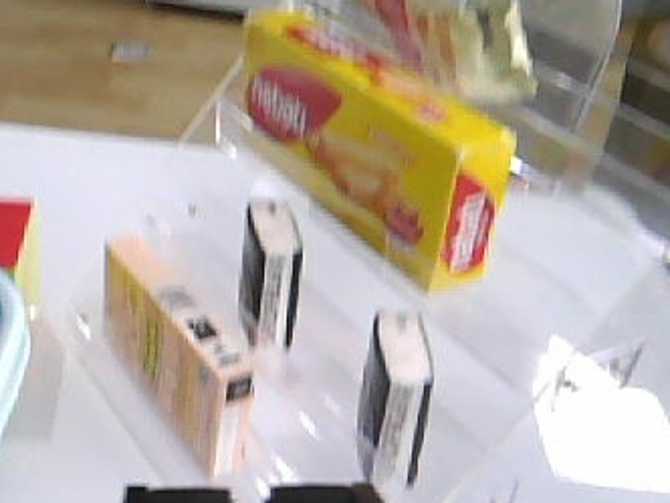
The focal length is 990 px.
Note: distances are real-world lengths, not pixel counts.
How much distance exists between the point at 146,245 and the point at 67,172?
0.263m

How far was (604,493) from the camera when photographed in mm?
632

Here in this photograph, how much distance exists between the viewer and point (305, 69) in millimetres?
558

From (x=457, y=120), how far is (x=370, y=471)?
17.7cm

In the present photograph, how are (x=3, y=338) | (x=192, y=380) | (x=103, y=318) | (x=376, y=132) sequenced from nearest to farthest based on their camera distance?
(x=3, y=338)
(x=376, y=132)
(x=192, y=380)
(x=103, y=318)

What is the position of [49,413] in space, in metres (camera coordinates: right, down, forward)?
(-0.179, 0.101, 0.607)

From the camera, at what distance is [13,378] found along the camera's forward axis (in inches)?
14.87

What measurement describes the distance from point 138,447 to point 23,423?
74 millimetres

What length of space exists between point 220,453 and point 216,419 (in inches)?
1.11

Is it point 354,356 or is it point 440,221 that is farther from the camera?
point 354,356

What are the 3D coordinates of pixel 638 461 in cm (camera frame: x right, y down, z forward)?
(19.3, 13.5, 65.7)

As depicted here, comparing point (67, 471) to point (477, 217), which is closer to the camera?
point (477, 217)

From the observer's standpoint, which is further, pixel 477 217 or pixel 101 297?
pixel 101 297

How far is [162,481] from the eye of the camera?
0.575 metres

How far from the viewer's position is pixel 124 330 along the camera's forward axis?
0.631 m

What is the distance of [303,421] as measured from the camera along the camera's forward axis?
635mm

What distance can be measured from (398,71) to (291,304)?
13.9 cm

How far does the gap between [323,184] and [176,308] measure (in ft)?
0.366

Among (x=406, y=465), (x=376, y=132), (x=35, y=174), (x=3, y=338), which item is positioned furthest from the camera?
(x=35, y=174)

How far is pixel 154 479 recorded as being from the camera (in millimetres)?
575

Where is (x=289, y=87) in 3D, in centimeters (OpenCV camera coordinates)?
(-2.6, -9.4, 57.5)

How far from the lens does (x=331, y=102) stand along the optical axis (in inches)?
21.48

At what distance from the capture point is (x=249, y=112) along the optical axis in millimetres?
618
